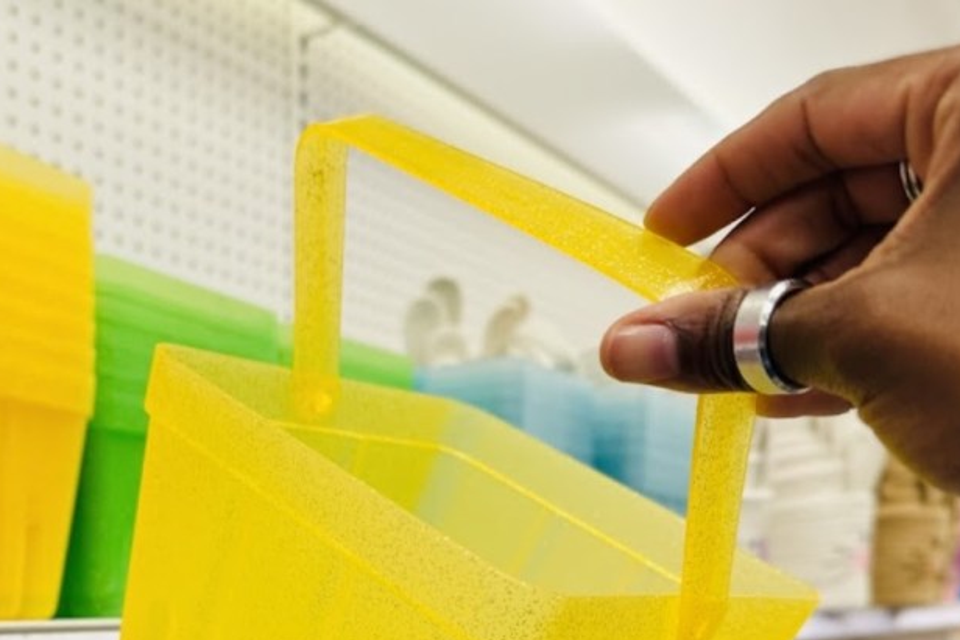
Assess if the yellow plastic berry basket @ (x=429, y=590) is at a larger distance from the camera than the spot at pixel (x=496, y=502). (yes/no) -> No.
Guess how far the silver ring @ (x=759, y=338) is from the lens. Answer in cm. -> 45.3
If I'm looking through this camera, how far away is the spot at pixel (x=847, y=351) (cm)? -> 45.8
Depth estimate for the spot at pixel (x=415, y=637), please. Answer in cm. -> 46.7
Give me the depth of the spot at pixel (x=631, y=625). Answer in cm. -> 47.3
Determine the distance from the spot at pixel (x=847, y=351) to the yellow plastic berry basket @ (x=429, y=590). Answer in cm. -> 11.5
